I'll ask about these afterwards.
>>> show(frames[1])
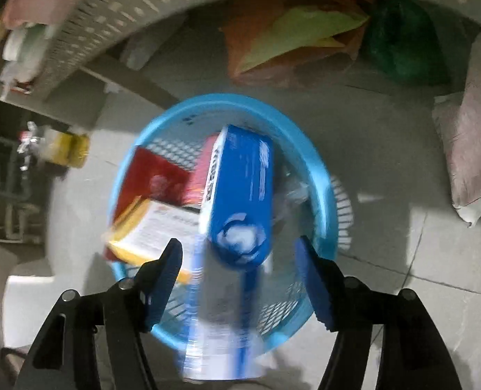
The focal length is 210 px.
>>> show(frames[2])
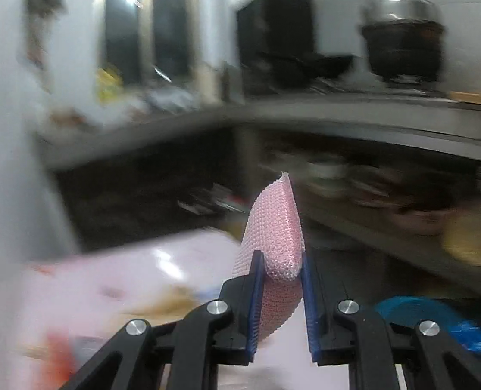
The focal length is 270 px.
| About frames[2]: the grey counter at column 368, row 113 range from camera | 596 mm |
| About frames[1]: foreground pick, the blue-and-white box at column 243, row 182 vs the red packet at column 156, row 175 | the blue-and-white box |
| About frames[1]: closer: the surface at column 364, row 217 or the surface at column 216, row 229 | the surface at column 216, row 229 |
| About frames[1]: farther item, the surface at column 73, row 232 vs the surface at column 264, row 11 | the surface at column 73, row 232 |
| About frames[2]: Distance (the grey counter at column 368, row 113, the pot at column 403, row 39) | 281 mm |
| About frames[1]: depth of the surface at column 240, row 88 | 423 mm |
